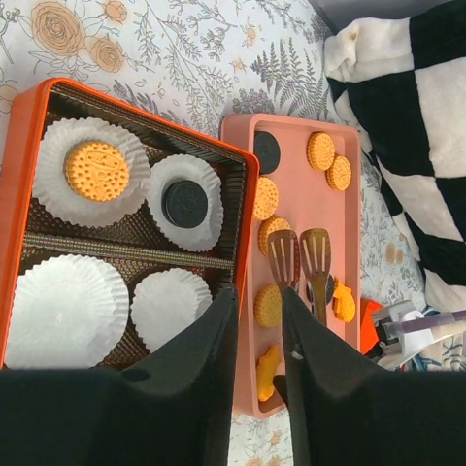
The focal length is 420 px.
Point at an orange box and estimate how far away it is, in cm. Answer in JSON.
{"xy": [32, 237], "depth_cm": 26.7}
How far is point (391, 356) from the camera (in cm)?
36.5
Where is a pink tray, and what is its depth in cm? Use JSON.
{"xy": [315, 208], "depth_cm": 54.6}
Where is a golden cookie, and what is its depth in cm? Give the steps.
Location: (97, 174)
Edge pixels: (65, 171), (128, 171)
Size in pixels = 128 − 65 = 63 px
Actual size ≈ 4.8 cm
Depth = focal length × actual size / size in pixels = 420 × 4.8 / 63 = 32.0 cm
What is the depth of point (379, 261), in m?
0.725
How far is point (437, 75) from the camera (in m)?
0.495
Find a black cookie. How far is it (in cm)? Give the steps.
Location: (183, 198)
Edge pixels: (184, 181), (184, 227)
Size in pixels = 227 − 181 = 46 px
Actual size ≈ 4.4 cm
Depth = focal length × actual size / size in pixels = 420 × 4.4 / 46 = 40.2 cm
